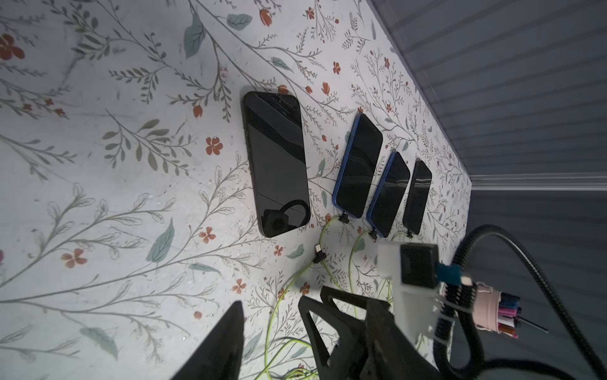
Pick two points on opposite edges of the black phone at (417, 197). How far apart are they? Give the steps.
Actual size ≈ 14.7 cm
Edge pixels: (410, 231), (425, 164)
Apparent size = √((425 - 410)² + (231 - 164)²) = 69 px
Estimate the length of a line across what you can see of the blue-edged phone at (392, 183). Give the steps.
Actual size ≈ 14.5 cm
Edge pixels: (375, 229), (402, 159)
Apparent size = √((402 - 375)² + (229 - 159)²) = 75 px
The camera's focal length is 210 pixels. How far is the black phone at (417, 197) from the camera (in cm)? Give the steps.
Distance = focal length × actual size / apparent size = 210 × 14.7 / 69 = 44.7 cm
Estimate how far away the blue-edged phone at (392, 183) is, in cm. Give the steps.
Distance = focal length × actual size / apparent size = 210 × 14.5 / 75 = 40.6 cm
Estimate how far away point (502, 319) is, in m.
0.496
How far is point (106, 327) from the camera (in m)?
0.156
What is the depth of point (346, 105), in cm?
32.4
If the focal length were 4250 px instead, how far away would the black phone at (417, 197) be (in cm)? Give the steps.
Distance = focal length × actual size / apparent size = 4250 × 14.7 / 69 = 905.4 cm
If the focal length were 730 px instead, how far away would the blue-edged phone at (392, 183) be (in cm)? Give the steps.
Distance = focal length × actual size / apparent size = 730 × 14.5 / 75 = 141.1 cm
